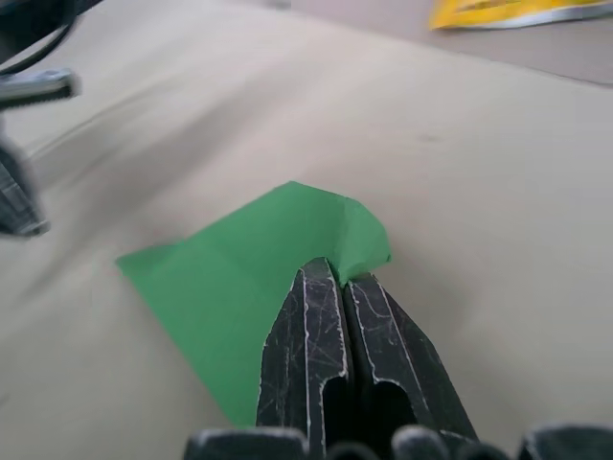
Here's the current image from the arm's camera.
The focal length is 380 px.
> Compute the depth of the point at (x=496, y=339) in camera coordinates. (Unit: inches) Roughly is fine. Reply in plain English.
The depth of the point at (x=496, y=339) is 4 in.
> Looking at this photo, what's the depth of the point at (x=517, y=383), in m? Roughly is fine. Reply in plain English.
From the viewpoint of this photo, the point at (x=517, y=383) is 0.10 m away.
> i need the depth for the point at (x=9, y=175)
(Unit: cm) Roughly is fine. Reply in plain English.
The distance from the camera to the point at (x=9, y=175) is 13 cm.
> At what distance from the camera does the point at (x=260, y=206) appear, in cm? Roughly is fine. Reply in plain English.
Relative to the camera, the point at (x=260, y=206) sits at a depth of 15 cm.
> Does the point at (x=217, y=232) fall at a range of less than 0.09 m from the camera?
No
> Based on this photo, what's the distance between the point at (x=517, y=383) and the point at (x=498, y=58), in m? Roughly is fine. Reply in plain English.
The point at (x=517, y=383) and the point at (x=498, y=58) sit about 0.15 m from each other.
